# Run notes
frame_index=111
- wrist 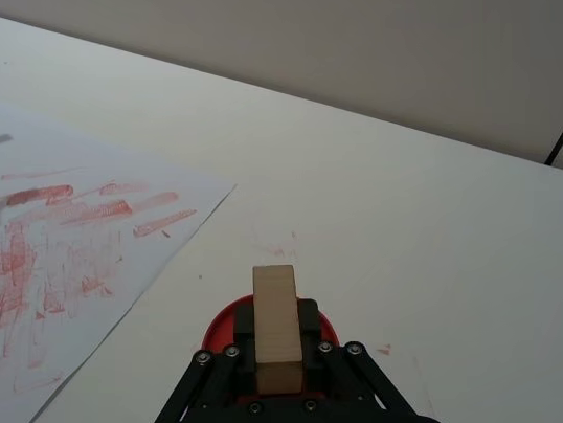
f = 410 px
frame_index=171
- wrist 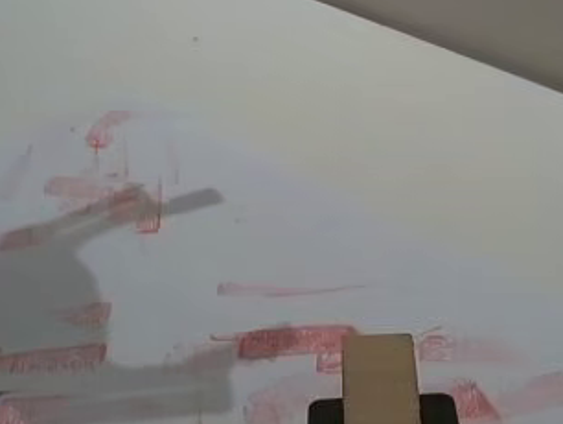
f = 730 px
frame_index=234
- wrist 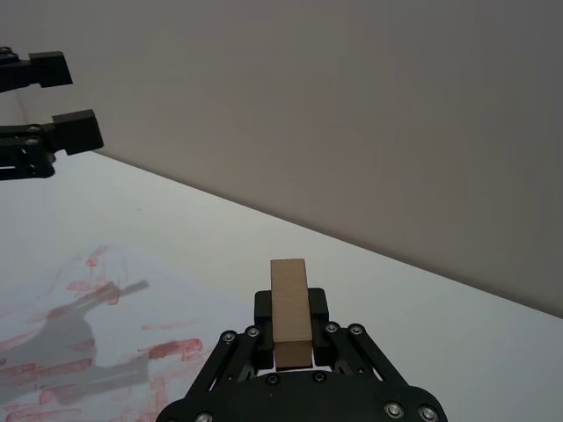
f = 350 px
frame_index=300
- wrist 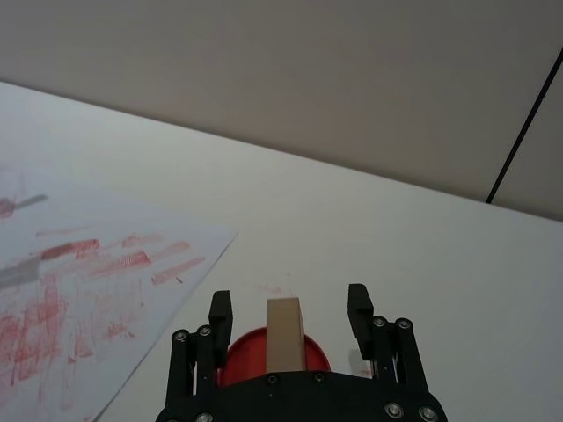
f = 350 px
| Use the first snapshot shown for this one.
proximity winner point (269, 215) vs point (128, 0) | Point (269, 215). |
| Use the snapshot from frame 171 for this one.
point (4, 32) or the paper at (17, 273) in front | The paper at (17, 273). |
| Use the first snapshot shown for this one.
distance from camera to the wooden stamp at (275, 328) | 15.2 cm. |
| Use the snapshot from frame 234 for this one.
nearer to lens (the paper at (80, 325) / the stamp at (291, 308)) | The stamp. |
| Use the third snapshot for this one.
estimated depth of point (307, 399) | 10.1 cm. |
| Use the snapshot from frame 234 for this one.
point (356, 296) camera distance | 34.6 cm. |
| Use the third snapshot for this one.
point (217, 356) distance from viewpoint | 13.1 cm. |
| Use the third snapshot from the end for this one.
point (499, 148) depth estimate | 33.2 cm. |
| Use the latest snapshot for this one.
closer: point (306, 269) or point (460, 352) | Point (460, 352). |
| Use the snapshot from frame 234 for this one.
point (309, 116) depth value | 40.1 cm. |
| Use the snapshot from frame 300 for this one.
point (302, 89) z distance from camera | 37.5 cm. |
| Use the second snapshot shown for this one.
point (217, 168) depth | 32.3 cm. |
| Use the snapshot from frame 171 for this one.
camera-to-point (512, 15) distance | 38.4 cm. |
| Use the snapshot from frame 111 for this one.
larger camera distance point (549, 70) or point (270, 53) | Point (270, 53). |
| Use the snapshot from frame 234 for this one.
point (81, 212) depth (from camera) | 44.6 cm. |
